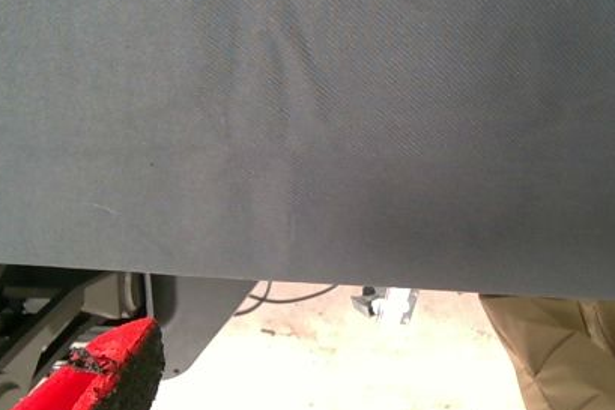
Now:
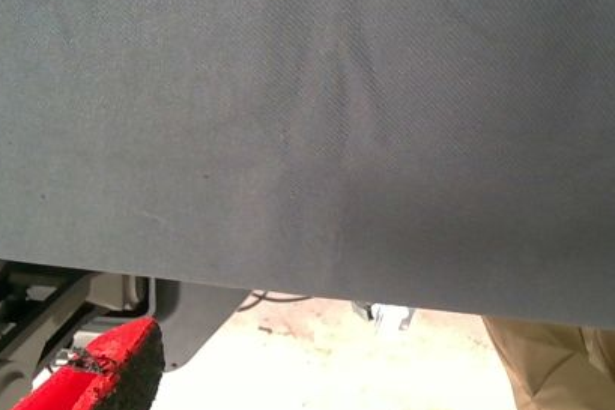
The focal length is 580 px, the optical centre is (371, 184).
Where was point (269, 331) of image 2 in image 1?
[272, 332]
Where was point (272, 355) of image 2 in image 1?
[277, 356]
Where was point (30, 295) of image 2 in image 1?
[27, 308]
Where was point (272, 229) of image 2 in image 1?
[223, 213]
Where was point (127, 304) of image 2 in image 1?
[124, 312]
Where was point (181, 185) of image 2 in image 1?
[127, 174]
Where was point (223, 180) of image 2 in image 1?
[169, 167]
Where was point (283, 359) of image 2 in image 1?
[288, 360]
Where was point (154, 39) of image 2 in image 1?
[84, 28]
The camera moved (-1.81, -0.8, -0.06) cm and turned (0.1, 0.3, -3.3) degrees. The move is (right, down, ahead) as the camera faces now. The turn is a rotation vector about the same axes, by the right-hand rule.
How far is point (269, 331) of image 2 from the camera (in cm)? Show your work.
Same point in image 1: (272, 332)
Lens distortion: small
Corrected for the turn = (272, 332) rotated by (-0.1, -0.3, 3.3) degrees = (260, 327)
Shift in x = 260 - 269 = -9 px, too small to triangulate
Estimated depth ≈ 127.3 cm
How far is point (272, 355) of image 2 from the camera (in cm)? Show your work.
Same point in image 1: (277, 356)
Lens distortion: small
Corrected for the turn = (277, 356) rotated by (-0.1, -0.3, 3.3) degrees = (264, 351)
Shift in x = 264 - 272 = -8 px, too small to triangulate
Estimated depth ≈ 130.7 cm
